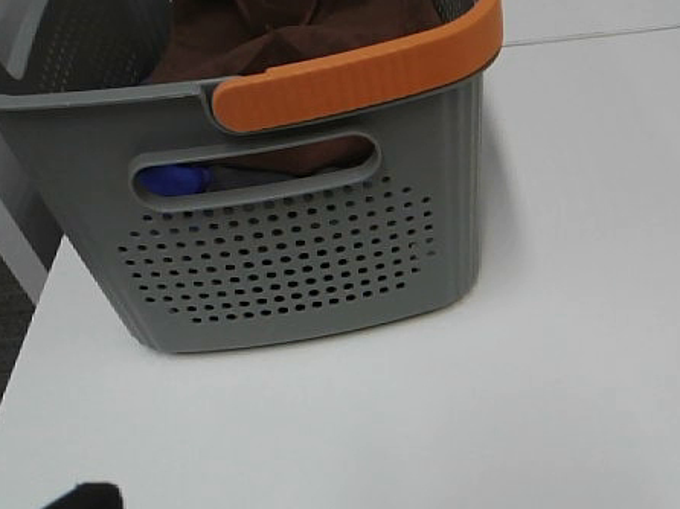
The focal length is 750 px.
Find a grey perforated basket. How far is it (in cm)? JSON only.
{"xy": [368, 244], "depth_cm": 41.9}
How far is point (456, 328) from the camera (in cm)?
47.7
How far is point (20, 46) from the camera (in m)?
0.437
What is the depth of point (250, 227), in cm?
39.3
